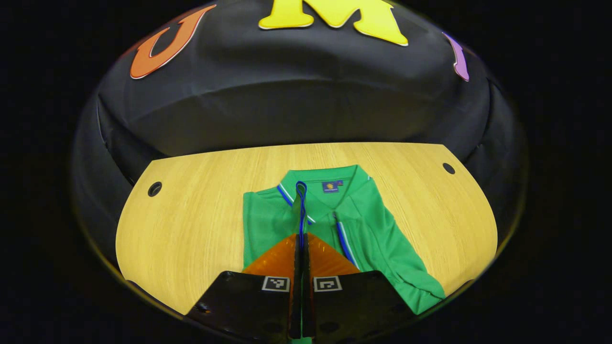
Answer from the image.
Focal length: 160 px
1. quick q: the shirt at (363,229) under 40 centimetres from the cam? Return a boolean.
true
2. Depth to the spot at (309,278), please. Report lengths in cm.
6.9 centimetres
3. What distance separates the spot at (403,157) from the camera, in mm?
334 millimetres
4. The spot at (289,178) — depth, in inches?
11.1 inches
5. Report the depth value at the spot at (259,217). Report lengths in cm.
22.6 centimetres
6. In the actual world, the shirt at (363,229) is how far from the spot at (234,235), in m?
0.197 metres
